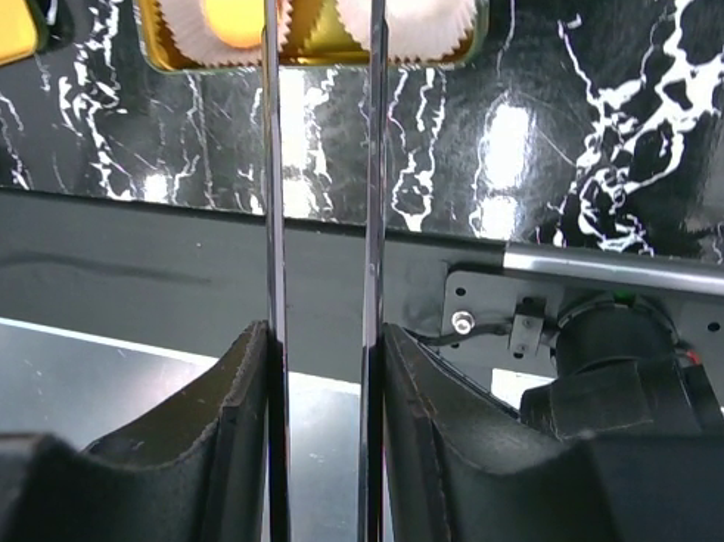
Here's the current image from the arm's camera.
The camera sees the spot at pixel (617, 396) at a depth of 0.241 m.
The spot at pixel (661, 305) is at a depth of 0.333 m.
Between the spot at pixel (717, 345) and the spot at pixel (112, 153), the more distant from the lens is the spot at pixel (112, 153).
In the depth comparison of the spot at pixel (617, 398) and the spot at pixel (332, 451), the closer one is the spot at pixel (617, 398).
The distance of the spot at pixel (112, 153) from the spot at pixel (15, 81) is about 0.083 m.
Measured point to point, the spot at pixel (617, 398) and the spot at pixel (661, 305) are 0.118 m apart.
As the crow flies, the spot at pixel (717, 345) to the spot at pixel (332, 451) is 0.281 m.
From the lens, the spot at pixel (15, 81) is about 0.380 m away.
